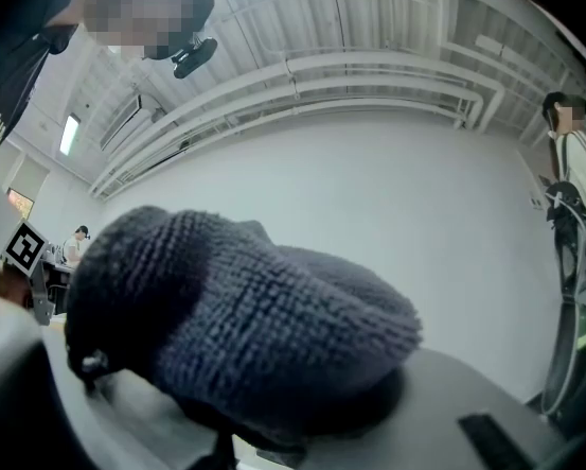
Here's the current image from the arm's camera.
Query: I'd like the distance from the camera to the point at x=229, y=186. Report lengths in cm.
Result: Maybe 114.1 cm.
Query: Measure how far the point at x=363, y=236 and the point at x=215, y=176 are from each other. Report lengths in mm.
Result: Around 1215 mm, point to point.
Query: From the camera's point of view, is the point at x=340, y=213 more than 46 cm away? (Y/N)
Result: Y
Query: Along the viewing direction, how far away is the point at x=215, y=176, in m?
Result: Maybe 1.236 m.
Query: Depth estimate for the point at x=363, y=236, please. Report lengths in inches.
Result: Roughly 30.0 in from the viewpoint.
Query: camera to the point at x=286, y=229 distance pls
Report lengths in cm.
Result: The point at x=286, y=229 sits about 87.8 cm away.
